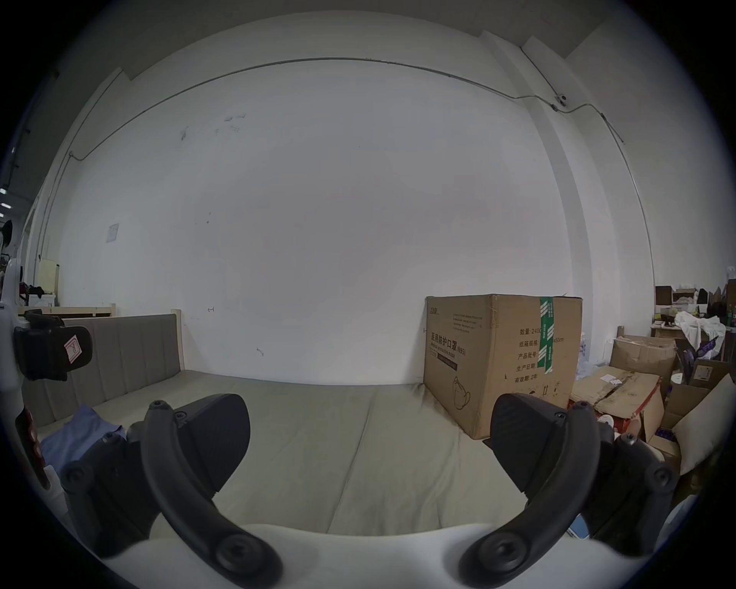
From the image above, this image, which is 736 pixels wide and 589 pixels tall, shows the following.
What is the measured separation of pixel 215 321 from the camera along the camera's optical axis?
1.07 meters

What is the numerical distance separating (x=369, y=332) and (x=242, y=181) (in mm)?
1219

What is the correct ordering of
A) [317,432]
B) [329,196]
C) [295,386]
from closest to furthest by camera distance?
1. [317,432]
2. [295,386]
3. [329,196]

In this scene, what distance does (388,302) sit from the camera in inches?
45.97

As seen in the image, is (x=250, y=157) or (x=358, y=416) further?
(x=250, y=157)

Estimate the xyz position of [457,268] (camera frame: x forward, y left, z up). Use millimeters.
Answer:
(1202, -526, 156)

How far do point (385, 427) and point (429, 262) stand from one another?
881 mm

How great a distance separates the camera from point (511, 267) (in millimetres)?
1227

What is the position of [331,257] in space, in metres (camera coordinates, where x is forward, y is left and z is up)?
(1.147, 0.196, 0.199)

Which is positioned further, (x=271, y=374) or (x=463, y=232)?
(x=463, y=232)

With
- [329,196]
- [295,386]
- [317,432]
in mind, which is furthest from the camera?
[329,196]

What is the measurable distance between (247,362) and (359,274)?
81.1 cm

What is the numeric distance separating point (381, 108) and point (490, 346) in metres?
1.66

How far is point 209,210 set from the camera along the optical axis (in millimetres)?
1081

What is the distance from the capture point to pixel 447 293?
119.5cm

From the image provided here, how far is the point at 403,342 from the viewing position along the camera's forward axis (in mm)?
1168

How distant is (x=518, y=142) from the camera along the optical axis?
4.147 feet

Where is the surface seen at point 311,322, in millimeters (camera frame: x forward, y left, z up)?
(1126, 302, -146)

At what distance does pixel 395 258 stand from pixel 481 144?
117.2 centimetres

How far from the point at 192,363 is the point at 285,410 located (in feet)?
2.68

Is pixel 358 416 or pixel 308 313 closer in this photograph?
pixel 358 416

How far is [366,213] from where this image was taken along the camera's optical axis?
1.17 meters

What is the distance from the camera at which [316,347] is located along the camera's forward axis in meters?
1.12
